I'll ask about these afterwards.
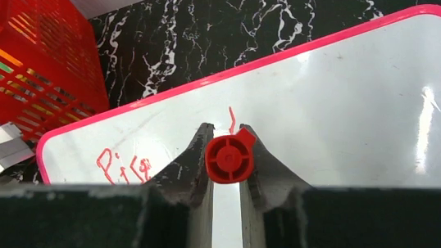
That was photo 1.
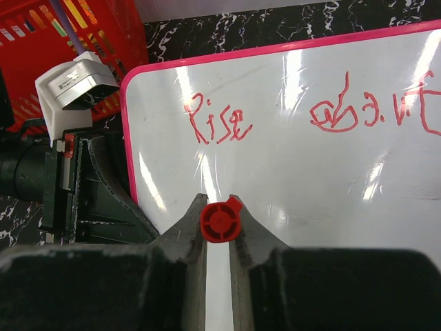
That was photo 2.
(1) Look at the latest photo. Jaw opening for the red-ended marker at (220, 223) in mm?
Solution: 13 millimeters
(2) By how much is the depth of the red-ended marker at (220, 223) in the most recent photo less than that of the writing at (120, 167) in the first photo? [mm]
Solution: 169 millimeters
